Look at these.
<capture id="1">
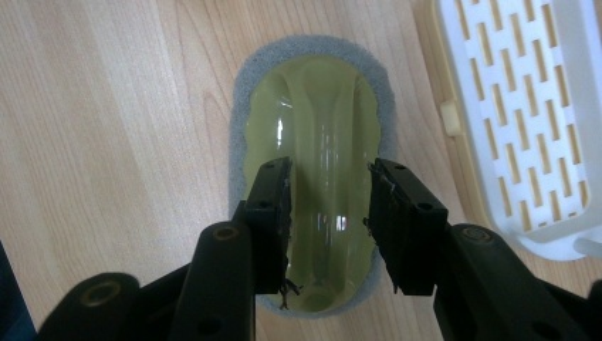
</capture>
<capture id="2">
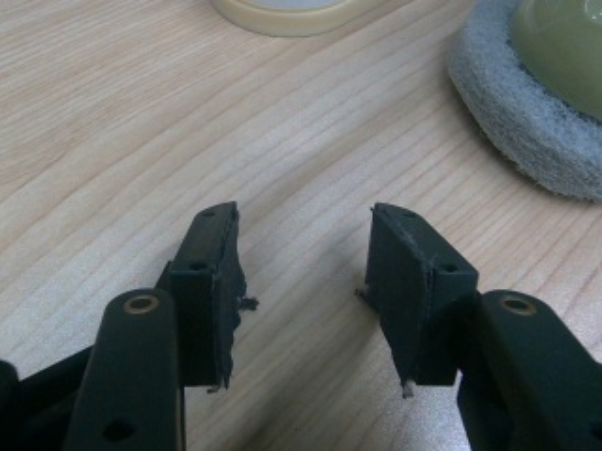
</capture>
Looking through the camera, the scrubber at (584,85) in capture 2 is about 11 centimetres away.
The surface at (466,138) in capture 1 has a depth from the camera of 16 centimetres.
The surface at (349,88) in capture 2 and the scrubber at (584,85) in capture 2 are 7 centimetres apart.
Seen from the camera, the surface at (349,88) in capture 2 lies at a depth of 14 centimetres.
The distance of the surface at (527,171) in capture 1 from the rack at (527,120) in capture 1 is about 3 centimetres.
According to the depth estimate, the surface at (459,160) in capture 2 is 13 centimetres from the camera.
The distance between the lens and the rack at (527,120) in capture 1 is 16 centimetres.
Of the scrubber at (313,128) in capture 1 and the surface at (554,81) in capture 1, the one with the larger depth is the surface at (554,81) in capture 1.
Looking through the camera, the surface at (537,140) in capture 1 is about 16 centimetres away.
